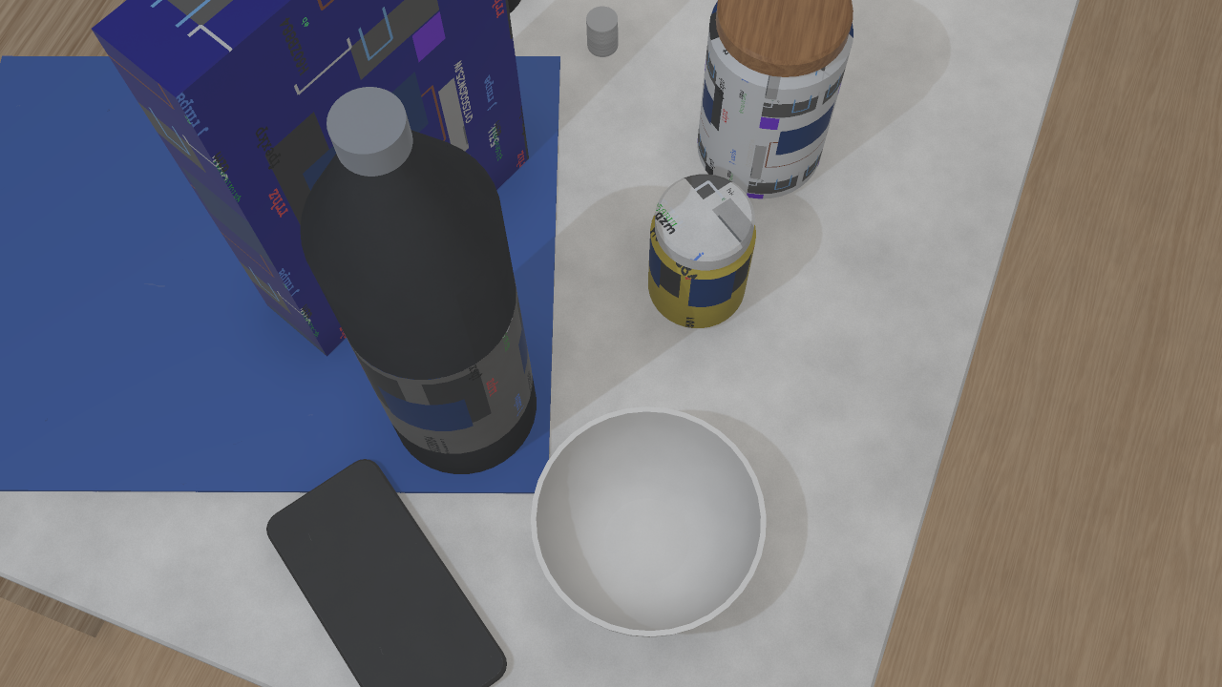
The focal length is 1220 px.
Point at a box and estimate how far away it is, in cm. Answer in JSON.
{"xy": [279, 93], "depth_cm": 55.5}
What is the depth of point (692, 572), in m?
0.701
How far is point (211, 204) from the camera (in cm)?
63.6
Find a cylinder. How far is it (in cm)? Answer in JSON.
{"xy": [601, 31], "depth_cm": 82.3}
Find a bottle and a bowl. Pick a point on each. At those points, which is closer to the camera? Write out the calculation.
Bottle: at (422, 284), depth: about 50.8 cm
Bowl: at (648, 521), depth: about 71.5 cm
Comparison: 50.8 < 71.5
Closer: bottle
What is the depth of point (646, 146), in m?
0.820
